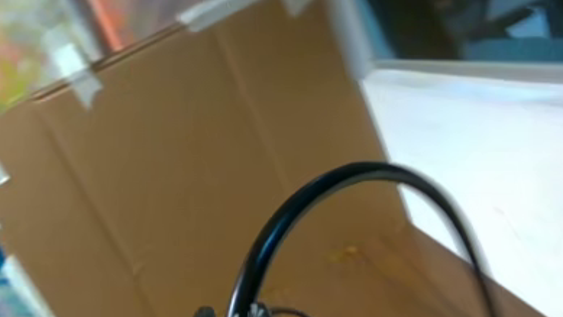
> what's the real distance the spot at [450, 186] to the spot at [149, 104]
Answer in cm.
Looks like 57.3 cm.
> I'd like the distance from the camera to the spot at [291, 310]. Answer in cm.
Roughly 95.3 cm.
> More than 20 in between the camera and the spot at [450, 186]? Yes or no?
Yes
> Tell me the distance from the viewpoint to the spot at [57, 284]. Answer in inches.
Roughly 37.5 in from the viewpoint.
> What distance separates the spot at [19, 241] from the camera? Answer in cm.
Depth: 91.3 cm.
